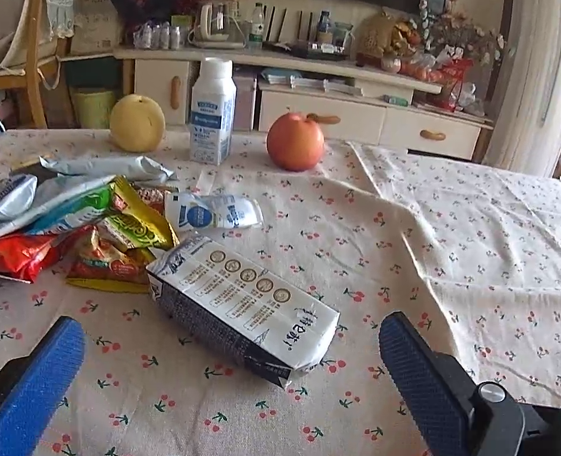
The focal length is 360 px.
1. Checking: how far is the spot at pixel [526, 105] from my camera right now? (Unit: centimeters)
From where the picture was taken, the spot at pixel [526, 105] is about 136.6 cm away.
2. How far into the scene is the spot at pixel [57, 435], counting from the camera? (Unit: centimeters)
Looking through the camera, the spot at pixel [57, 435] is about 15.5 cm away.
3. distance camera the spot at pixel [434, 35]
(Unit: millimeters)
The range from the camera to the spot at pixel [434, 35] is 1511 mm.
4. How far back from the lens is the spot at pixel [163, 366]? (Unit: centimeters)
The depth of the spot at pixel [163, 366] is 21.5 cm.
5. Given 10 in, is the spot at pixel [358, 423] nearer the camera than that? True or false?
true
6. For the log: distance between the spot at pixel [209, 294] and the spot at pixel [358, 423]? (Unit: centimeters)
In the real scene, the spot at pixel [209, 294] and the spot at pixel [358, 423] are separated by 13.0 cm, point to point.
